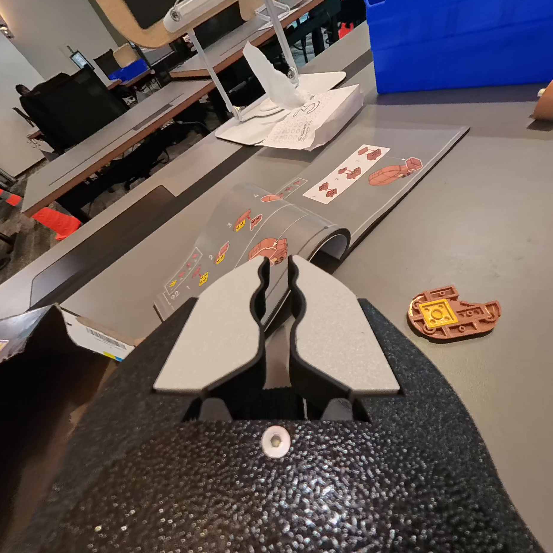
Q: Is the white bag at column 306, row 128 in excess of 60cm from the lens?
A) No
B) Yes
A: A)
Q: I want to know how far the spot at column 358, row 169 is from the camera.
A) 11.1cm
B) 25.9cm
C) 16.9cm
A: B)
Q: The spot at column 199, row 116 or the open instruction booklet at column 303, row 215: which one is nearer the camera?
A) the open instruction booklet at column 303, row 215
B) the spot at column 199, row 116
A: A)
